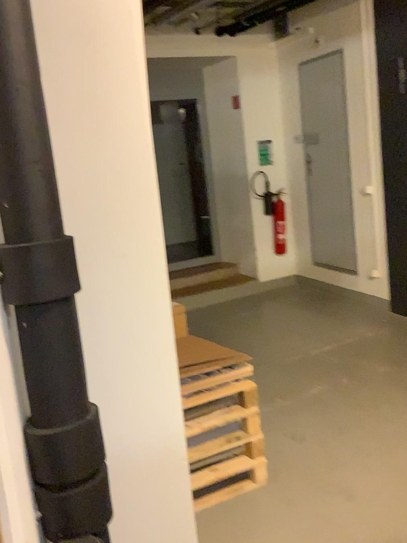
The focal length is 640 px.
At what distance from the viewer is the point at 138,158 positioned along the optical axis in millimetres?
1910

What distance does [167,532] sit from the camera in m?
2.18

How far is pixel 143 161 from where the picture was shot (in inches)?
76.0

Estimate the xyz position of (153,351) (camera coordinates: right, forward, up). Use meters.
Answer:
(-0.16, 2.02, -0.25)

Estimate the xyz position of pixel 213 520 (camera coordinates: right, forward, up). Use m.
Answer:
(0.04, 2.85, -1.09)

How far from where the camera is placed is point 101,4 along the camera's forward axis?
5.86 feet

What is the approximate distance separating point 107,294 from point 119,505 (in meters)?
0.71

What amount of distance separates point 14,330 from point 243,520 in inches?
64.1

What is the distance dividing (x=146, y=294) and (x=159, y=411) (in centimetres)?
39

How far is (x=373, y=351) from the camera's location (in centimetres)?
478

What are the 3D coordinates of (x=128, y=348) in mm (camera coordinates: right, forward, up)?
(-231, 2007, -238)

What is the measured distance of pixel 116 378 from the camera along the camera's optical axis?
6.65 feet

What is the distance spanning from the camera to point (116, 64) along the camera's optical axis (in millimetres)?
1827

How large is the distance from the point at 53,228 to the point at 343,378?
3.09 meters

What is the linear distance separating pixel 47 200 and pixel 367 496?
2072mm

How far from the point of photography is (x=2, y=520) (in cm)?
150

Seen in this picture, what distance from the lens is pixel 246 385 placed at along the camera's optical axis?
304cm
